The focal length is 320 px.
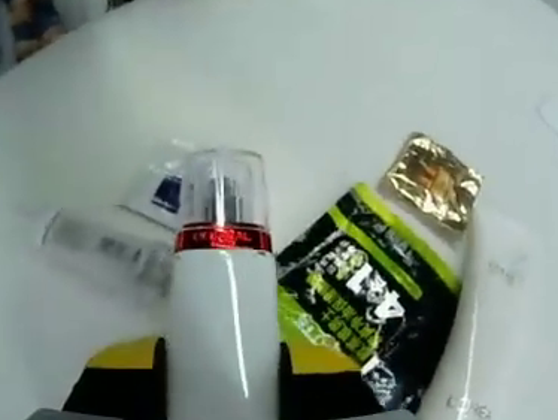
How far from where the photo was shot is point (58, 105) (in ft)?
0.792

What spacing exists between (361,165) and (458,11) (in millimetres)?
347

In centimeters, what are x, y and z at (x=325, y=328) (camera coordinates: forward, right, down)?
(15.0, 2.5, 5.8)

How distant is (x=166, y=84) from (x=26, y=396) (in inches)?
10.41

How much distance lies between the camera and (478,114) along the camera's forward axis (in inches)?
8.96

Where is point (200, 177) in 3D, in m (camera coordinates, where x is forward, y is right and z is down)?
(0.121, -0.031, -0.013)

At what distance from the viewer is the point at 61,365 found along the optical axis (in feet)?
0.448

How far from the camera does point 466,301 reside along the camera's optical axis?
14.9cm

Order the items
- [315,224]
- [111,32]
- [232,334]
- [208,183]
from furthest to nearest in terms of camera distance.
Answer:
[111,32]
[315,224]
[208,183]
[232,334]

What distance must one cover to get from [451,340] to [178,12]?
40.5cm

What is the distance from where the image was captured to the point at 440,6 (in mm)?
329

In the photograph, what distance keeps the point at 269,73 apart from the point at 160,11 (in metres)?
0.205

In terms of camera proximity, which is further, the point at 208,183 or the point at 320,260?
the point at 320,260

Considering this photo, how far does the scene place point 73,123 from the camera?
22.7cm

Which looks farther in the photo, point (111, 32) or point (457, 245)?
point (111, 32)

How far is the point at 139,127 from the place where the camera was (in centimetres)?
22.0

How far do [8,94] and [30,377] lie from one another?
1.104ft

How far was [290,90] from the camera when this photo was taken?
0.235m

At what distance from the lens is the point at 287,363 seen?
3.68 inches

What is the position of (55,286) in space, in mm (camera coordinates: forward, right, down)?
(160, -139, 50)

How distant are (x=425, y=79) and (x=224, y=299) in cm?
25.6

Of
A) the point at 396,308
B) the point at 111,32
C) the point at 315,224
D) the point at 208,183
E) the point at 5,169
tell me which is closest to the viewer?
the point at 208,183

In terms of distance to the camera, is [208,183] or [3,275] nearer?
[208,183]
